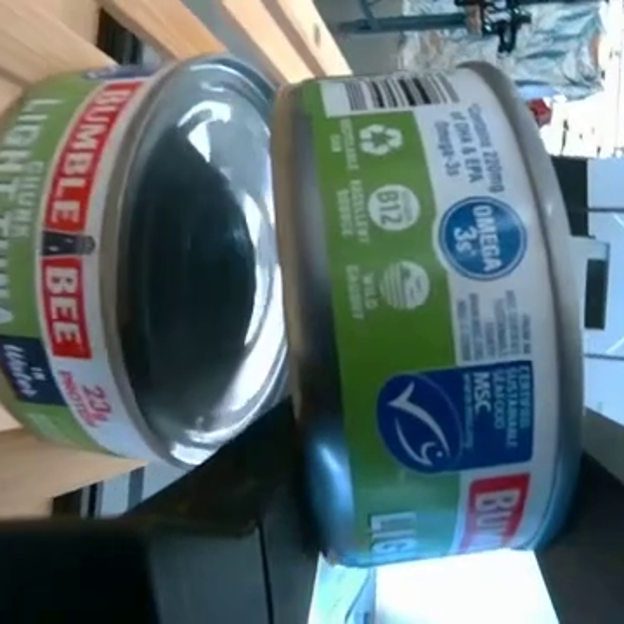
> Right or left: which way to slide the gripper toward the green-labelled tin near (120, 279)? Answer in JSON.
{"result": "left"}
